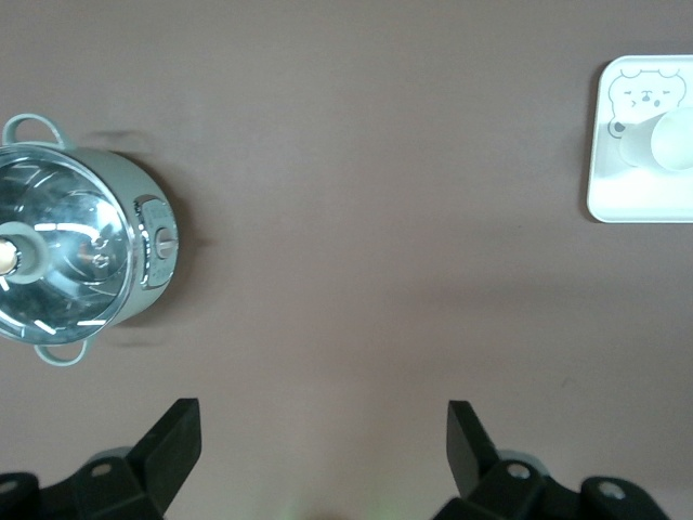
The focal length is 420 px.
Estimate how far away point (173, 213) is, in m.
0.618
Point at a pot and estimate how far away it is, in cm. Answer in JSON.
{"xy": [90, 232], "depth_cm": 57.1}
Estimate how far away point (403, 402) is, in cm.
66.2
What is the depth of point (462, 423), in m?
0.130
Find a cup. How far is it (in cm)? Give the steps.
Location: (657, 143)
Edges: (656, 116), (656, 168)
Size in pixels = 168 - 116 = 52 px
Physical size ≈ 6.3 cm
Depth = focal length * physical size / size in pixels = 420 * 6.3 / 52 = 50.9 cm
